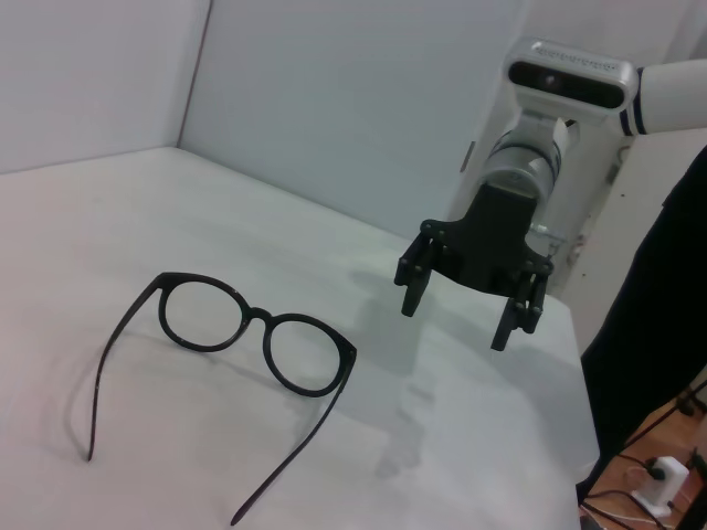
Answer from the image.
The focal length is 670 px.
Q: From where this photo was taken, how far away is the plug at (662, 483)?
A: Maybe 164.5cm.
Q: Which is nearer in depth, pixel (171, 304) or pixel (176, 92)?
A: Closer: pixel (171, 304)
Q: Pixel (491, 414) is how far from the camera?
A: Estimated at 52.6cm.
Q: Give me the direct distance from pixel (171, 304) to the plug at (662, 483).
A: About 152.2cm, straight-line.
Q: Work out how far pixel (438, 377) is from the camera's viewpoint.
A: The depth is 55.5cm.
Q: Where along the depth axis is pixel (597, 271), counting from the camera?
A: Looks like 188.3cm.
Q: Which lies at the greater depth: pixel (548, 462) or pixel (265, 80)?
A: Pixel (265, 80) is the more distant one.
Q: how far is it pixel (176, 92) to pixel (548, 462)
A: About 66.1cm apart.
